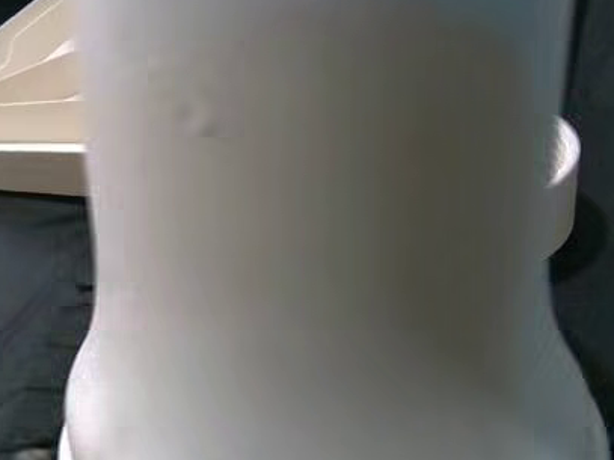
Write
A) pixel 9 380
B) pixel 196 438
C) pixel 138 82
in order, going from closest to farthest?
pixel 196 438 → pixel 138 82 → pixel 9 380

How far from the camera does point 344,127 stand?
0.225 feet

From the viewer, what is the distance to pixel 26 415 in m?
0.251

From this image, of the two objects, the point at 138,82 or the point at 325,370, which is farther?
the point at 138,82

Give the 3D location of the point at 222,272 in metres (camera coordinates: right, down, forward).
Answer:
(-0.010, 0.005, 0.071)

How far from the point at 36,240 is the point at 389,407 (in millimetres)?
329

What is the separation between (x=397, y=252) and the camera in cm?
7.1

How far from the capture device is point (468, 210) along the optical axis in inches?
2.94

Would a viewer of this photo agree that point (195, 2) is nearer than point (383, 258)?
No

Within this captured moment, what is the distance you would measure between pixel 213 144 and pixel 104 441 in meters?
0.036

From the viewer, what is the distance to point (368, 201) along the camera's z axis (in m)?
0.069

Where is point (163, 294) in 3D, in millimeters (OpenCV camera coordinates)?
(-18, 8, 75)

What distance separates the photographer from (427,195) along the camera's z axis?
82 millimetres

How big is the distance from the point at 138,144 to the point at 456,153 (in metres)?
0.048

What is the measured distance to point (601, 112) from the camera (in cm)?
26.6

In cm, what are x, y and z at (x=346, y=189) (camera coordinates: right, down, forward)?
(0.4, -0.5, 6.9)

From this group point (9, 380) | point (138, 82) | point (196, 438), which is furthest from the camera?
point (9, 380)

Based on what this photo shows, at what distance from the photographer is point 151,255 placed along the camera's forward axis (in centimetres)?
7.6

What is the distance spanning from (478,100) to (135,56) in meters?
0.053

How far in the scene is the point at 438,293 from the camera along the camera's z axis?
7.3cm

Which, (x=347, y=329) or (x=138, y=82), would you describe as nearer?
(x=347, y=329)

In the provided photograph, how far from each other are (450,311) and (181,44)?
0.054 m
